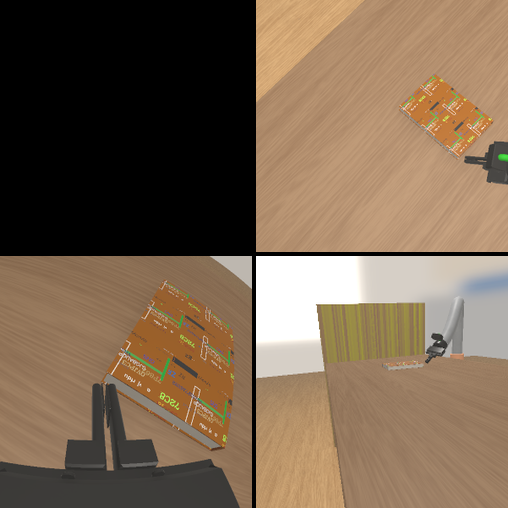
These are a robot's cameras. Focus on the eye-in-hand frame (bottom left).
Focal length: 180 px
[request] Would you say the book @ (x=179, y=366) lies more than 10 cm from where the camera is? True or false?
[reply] true
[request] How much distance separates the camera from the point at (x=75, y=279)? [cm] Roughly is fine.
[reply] 20
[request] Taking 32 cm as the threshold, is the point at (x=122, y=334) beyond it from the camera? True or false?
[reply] false
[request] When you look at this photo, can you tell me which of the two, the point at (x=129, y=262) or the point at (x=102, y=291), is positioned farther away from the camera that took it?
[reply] point at (x=129, y=262)
